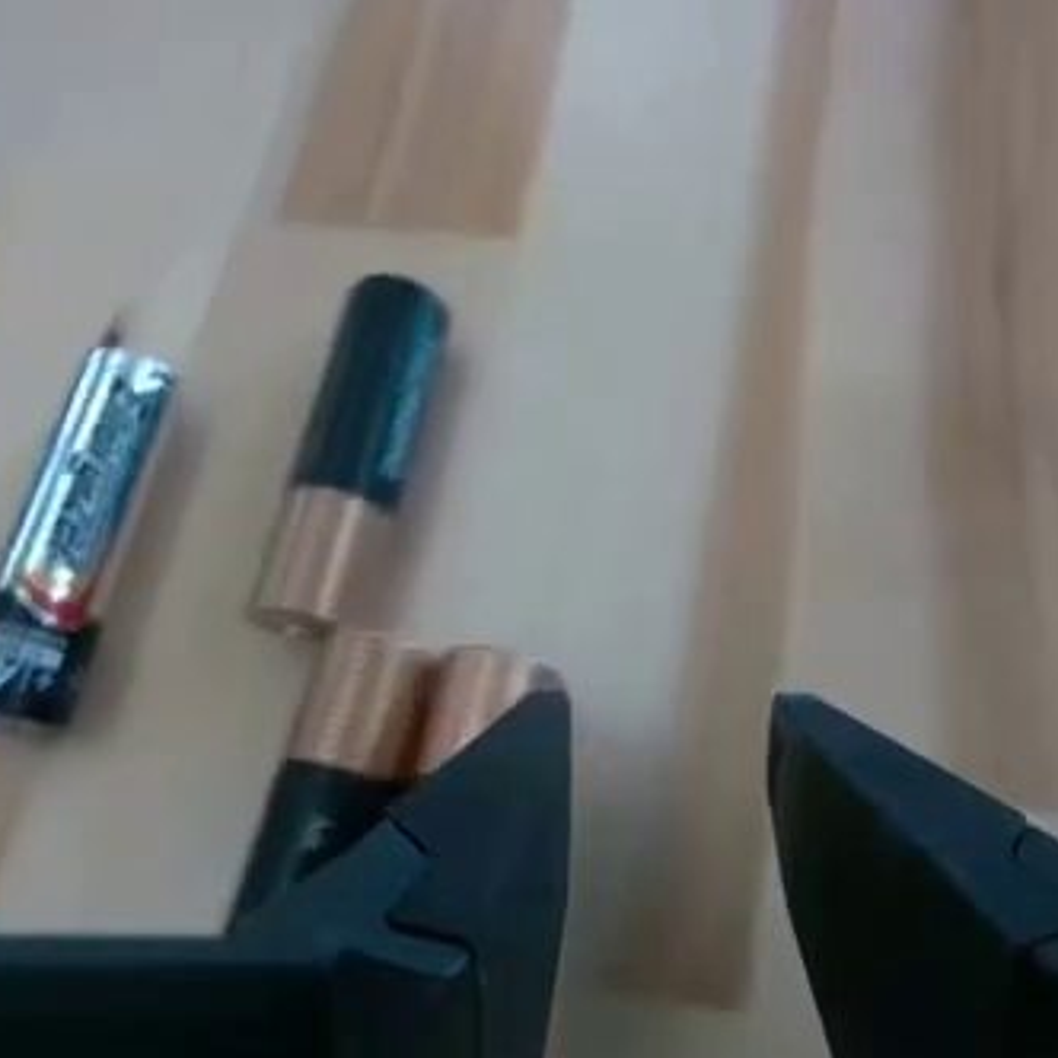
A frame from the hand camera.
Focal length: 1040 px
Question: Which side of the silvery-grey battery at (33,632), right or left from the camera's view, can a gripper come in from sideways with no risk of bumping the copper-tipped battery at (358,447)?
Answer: Left.

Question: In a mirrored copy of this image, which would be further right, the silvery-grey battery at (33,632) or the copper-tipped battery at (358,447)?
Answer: The silvery-grey battery.

